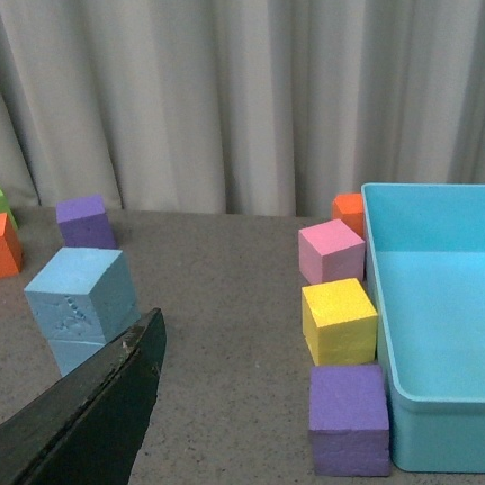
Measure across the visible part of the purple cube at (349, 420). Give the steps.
Actual span ≈ 5.7 cm
Opposite edges: (308, 422), (388, 420)
Apparent span = √((388 − 308)² + (422 − 420)²) = 80 px
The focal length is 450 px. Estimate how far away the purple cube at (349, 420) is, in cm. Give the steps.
Depth = focal length × actual span / apparent span = 450 × 5.7 / 80 = 32.1 cm
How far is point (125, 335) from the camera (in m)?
0.087
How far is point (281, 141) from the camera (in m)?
0.646
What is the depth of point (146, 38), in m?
0.576
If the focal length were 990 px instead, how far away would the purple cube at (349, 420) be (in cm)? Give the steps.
Depth = focal length × actual span / apparent span = 990 × 5.7 / 80 = 70.5 cm
